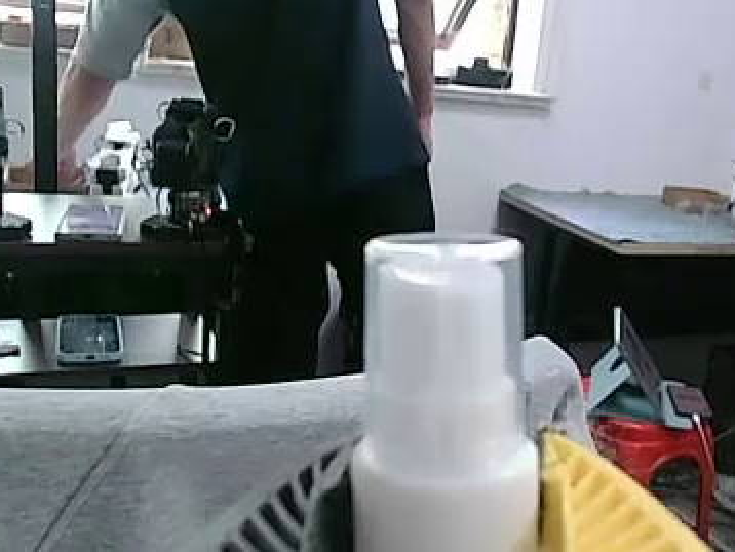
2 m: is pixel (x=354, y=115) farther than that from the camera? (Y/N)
N.
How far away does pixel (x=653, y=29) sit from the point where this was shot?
Roughly 2.58 m.
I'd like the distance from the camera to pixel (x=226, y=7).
Roughly 1.09 m.
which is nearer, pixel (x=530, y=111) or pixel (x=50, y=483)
Pixel (x=50, y=483).
